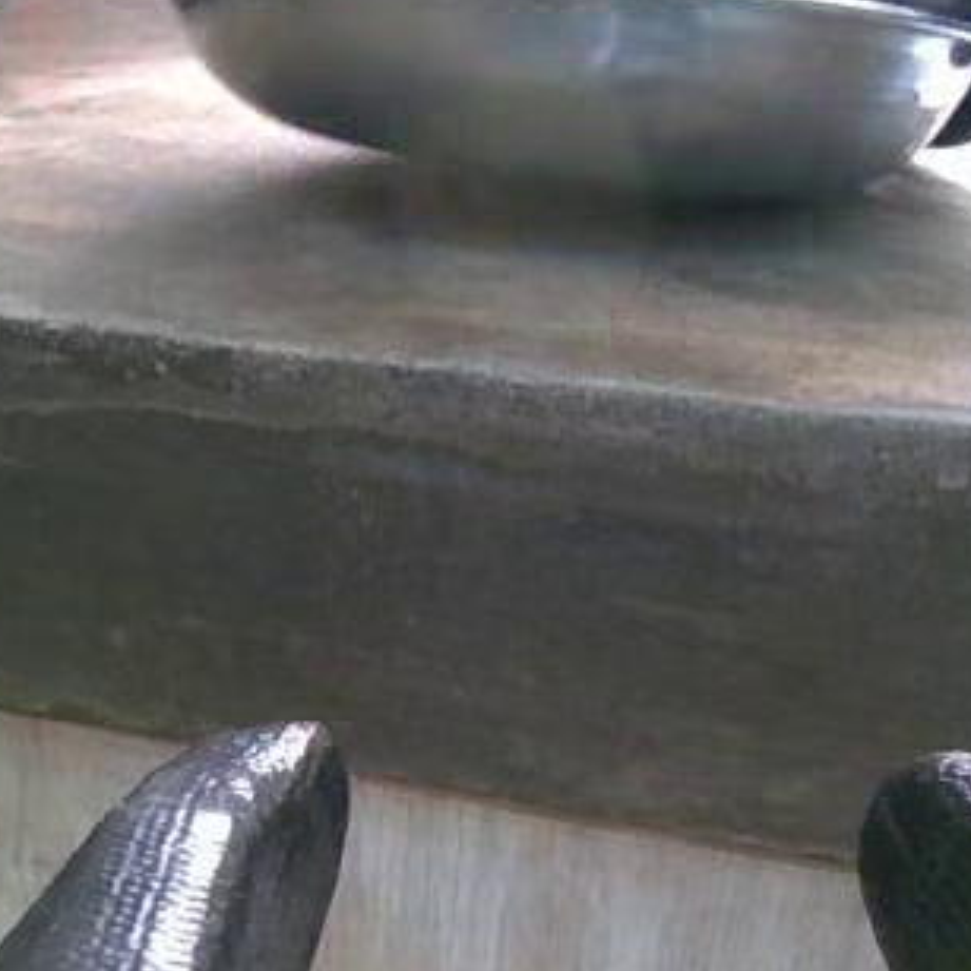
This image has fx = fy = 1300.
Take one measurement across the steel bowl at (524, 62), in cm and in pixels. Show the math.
Actual size ~ 14.4 cm
Opposite edges: (183, 23), (950, 111)
Apparent size = sqrt((950 - 183)**2 + (111 - 23)**2) = 772 px
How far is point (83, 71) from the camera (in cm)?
38.4
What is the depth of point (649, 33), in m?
0.201
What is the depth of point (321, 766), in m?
0.096
